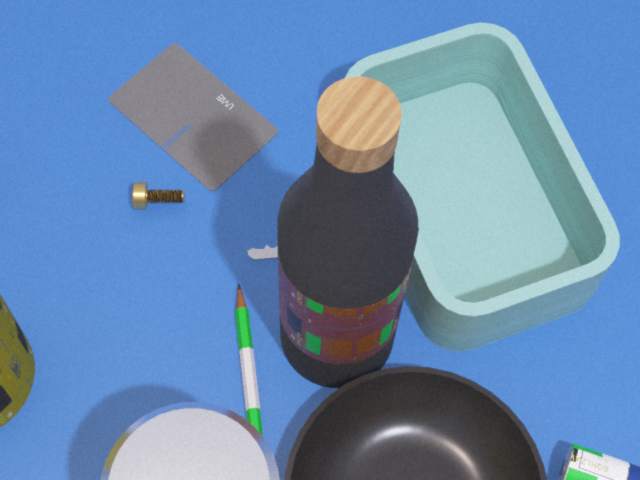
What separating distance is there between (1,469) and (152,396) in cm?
8.2

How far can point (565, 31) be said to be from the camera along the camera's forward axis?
722mm

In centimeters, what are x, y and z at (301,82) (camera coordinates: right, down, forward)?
(-1.1, -9.1, 70.4)

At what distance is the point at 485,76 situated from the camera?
693 millimetres

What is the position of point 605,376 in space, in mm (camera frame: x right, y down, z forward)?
(149, 71, 635)

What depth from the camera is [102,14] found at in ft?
2.362

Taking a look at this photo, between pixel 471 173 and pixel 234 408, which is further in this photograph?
pixel 471 173

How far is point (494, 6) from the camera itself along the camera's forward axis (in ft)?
2.388

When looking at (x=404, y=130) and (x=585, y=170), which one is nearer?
(x=585, y=170)

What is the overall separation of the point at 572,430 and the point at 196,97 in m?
0.278

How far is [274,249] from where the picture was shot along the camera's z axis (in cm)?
65.8

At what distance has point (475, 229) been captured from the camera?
2.180ft

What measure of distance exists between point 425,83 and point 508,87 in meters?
0.046

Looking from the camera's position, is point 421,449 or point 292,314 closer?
point 292,314

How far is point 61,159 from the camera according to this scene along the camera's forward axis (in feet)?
2.231

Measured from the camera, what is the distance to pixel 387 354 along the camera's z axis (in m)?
0.623

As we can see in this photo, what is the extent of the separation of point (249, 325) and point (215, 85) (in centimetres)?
14.9
